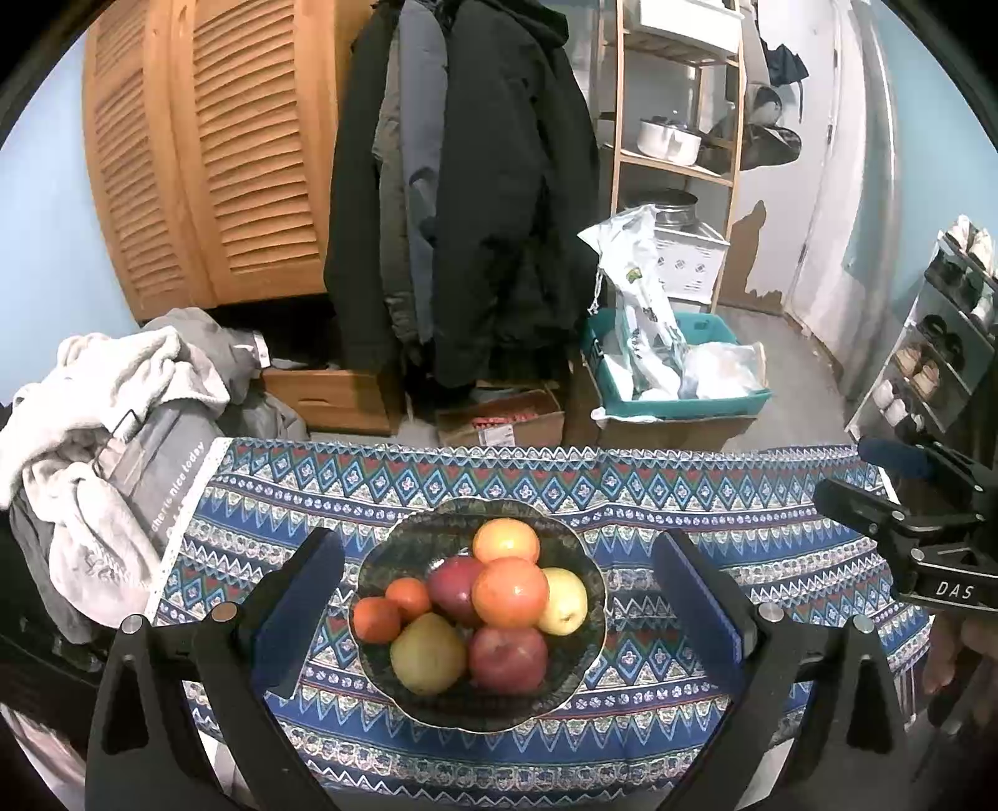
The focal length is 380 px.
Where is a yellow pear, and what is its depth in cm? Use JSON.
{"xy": [566, 609], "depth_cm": 30.2}
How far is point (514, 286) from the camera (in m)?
0.675
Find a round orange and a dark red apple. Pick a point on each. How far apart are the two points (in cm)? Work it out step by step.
Round orange: at (500, 536), depth: about 35.9 cm
Dark red apple: at (507, 660), depth: about 27.3 cm
Difference in the image plane: about 8.7 cm
Depth difference = 35.9 - 27.3 = 8.6 cm
Total distance = sqrt(difference in the image plane^2 + depth difference^2) = sqrt(8.7^2 + 8.6^2) = 12.2 cm
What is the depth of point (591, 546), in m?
0.397
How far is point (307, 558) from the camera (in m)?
0.087
